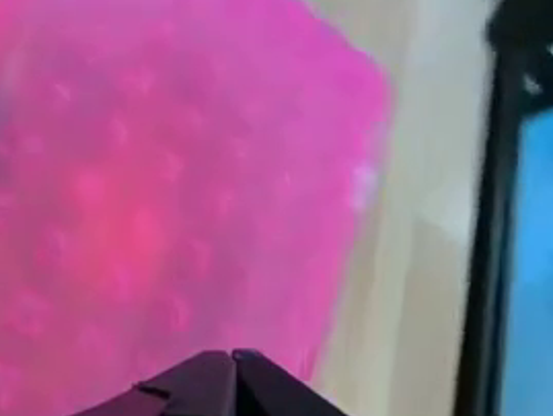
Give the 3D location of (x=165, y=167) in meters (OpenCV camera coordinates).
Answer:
(-0.042, -0.015, 0.250)

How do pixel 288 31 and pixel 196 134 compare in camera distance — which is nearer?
pixel 196 134

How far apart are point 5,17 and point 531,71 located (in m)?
0.338

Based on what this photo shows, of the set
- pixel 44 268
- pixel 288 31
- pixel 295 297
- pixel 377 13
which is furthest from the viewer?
pixel 377 13

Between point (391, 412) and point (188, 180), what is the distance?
0.140 meters

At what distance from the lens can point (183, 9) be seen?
10.79 inches

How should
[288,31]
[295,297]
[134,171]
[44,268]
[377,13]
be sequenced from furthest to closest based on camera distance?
[377,13] > [288,31] > [295,297] > [134,171] > [44,268]

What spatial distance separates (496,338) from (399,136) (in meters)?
0.115

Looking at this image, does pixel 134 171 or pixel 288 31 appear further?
pixel 288 31

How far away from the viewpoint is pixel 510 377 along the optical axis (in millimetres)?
364

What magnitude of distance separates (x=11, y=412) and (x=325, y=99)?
7.83 inches

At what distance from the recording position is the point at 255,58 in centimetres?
29.6

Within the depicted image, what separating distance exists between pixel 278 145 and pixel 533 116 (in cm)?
21.2

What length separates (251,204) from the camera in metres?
0.275

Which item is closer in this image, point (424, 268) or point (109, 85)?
point (109, 85)

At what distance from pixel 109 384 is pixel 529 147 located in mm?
305

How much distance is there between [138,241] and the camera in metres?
0.235

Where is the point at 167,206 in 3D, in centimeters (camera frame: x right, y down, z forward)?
(-4.1, 0.0, 24.6)

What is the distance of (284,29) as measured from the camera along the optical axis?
312 mm

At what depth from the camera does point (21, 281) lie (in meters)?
0.201

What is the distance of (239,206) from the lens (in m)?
0.271

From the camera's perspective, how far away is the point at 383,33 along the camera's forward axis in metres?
0.360

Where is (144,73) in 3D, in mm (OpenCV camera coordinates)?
(-51, -51, 254)
